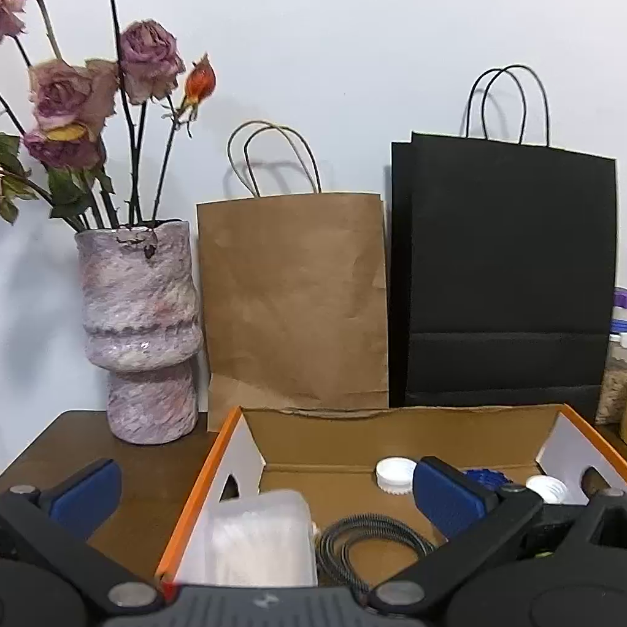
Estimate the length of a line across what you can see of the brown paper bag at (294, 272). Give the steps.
Actual size ≈ 20.3 cm
Endpoints: (201, 277), (385, 269)
Size in pixels = √((385 − 201)² + (277 − 269)²) = 184 px
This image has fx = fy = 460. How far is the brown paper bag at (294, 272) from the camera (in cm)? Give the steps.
Distance from the camera = focal length × actual size / size in pixels = 460 × 20.3 / 184 = 50.8 cm
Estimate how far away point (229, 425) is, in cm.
38.3
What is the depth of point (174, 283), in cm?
45.4
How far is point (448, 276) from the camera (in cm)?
42.2
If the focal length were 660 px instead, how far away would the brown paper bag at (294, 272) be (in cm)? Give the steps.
Distance from the camera = focal length × actual size / size in pixels = 660 × 20.3 / 184 = 72.8 cm
